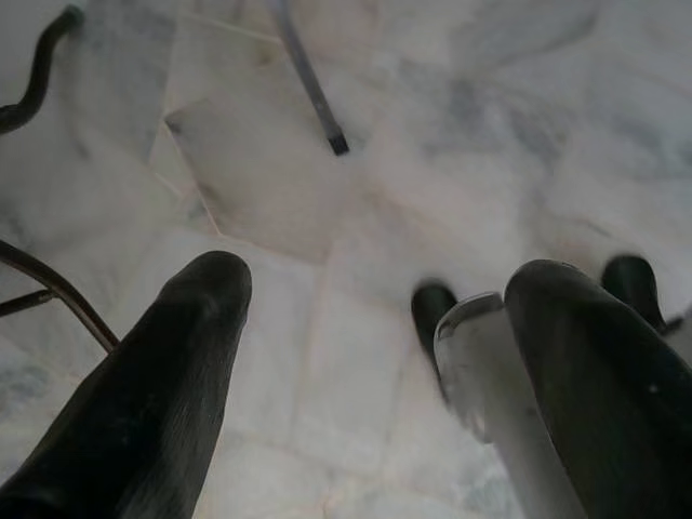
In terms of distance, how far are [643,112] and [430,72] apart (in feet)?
0.96

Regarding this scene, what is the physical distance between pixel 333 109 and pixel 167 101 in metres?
0.26

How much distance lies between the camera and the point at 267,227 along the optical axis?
2.153 feet

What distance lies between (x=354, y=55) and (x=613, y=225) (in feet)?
1.43

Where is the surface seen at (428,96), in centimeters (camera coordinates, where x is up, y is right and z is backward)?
(23.4, 12.0, -62.4)

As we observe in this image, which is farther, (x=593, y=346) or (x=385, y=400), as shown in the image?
(x=385, y=400)

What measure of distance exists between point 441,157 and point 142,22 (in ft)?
1.67

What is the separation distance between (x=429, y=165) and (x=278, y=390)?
15.67 inches

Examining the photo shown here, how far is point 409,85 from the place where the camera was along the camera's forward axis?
62.7 cm

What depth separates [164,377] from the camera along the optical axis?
0.203 ft

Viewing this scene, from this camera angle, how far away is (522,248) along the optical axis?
61.0 centimetres

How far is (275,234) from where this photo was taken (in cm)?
65.5

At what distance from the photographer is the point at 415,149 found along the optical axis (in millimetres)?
627

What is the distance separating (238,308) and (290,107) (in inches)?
23.84

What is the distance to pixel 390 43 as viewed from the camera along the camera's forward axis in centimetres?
62.9

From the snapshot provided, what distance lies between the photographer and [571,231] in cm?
60.1

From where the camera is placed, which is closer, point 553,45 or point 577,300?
point 577,300

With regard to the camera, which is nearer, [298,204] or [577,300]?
[577,300]

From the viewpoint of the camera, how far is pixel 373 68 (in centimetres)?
63.2

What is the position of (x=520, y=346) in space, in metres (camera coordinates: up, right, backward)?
(-0.019, 0.040, -0.098)

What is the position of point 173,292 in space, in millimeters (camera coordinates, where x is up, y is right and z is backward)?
(-6, -32, -81)
